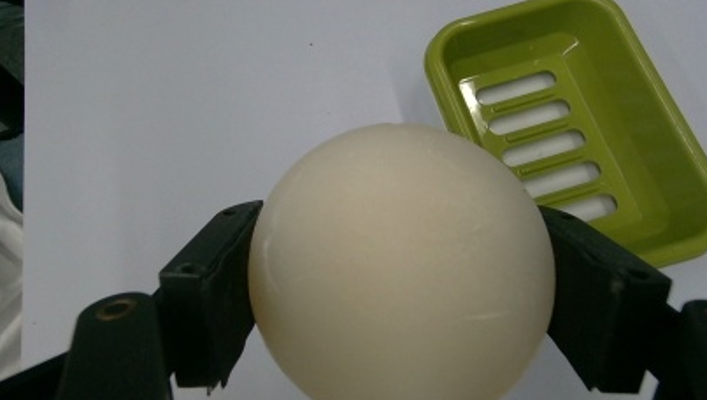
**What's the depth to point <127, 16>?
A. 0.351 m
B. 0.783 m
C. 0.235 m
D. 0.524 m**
C. 0.235 m

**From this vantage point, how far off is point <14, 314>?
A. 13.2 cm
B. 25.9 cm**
B. 25.9 cm

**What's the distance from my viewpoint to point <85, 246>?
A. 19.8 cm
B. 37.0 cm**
A. 19.8 cm

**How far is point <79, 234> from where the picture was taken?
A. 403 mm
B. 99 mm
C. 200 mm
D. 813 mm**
C. 200 mm

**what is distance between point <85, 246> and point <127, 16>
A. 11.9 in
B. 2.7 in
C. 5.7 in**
C. 5.7 in

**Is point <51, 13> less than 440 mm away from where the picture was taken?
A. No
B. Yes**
B. Yes

